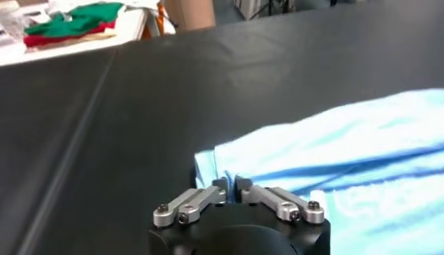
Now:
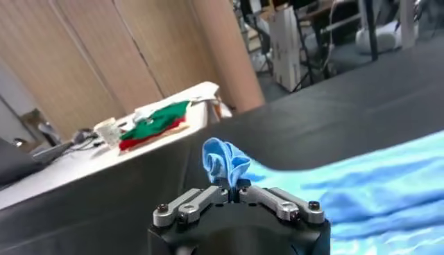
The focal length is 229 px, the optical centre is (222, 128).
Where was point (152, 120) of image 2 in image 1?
[71, 18]
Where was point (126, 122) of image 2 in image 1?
[38, 13]
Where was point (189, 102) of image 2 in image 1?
[123, 5]
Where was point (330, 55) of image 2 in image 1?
out of view
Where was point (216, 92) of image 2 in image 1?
[161, 1]
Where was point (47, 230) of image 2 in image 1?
out of view
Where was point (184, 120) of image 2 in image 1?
[112, 26]
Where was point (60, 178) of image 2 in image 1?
out of view
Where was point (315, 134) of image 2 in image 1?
[237, 71]
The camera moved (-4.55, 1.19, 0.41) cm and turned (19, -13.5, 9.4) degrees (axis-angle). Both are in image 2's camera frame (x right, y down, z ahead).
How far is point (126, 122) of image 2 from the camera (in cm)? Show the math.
Match in image 1: (38, 13)
Lens distortion: small
Corrected for the turn = (38, 13) rotated by (-19, 13.5, -9.4) degrees = (116, 127)
Parallax in x = 116 - 126 = -10 px
Pixels from centre = 116 - 222 = -106 px
Depth = (focal length × move right - pixels from centre × move ahead) / parallax = (229 × (-4.55) - (-106) × 0.41) / (-10) = (-1041.95 - (-43.46)) / (-10) = -998.49 / (-10) = 99.8 cm
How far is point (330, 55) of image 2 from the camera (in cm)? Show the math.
Match in image 1: out of view, so can't triangulate
Estimated depth ≈ 325.7 cm
